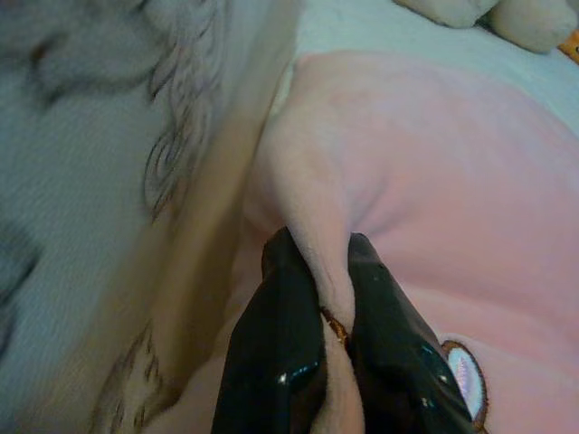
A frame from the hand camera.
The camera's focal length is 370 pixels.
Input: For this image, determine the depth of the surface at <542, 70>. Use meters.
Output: 0.897 m
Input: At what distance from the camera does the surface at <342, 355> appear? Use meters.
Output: 0.061 m
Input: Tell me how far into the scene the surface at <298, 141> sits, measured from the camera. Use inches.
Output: 3.9 in
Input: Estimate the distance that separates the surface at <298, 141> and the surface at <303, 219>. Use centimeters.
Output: 3.3 cm
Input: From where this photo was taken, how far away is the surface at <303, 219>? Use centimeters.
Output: 7.4 cm
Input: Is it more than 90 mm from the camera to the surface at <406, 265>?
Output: yes
